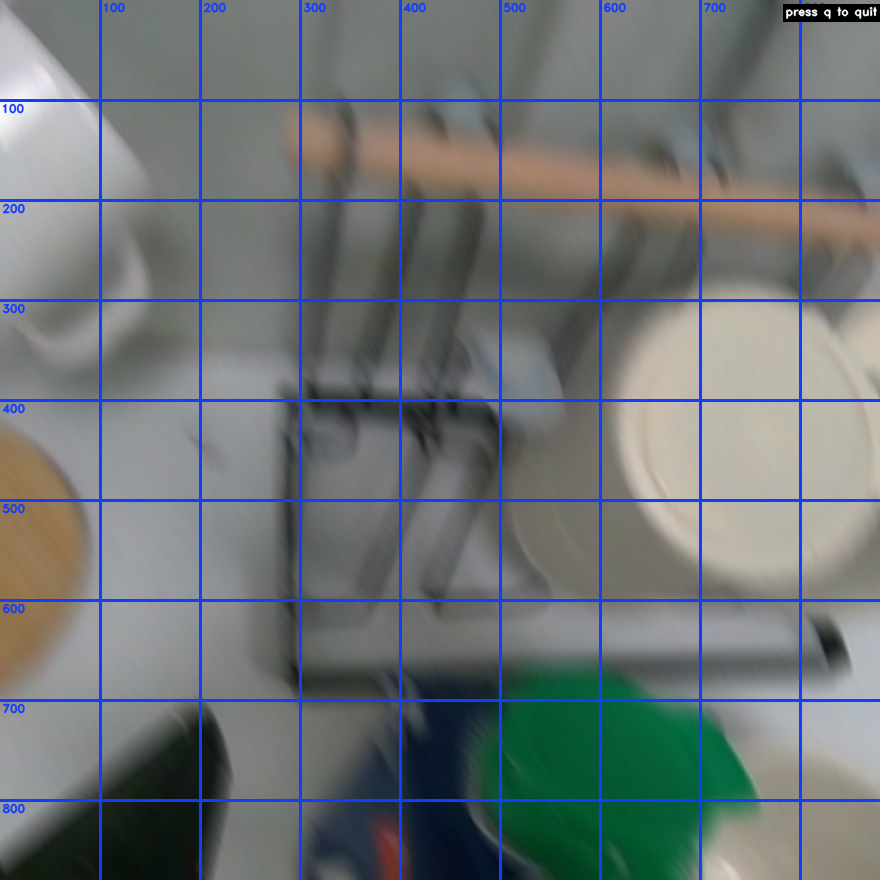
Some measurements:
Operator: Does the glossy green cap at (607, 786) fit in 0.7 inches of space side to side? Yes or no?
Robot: no
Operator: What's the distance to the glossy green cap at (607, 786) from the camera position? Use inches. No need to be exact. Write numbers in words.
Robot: five inches
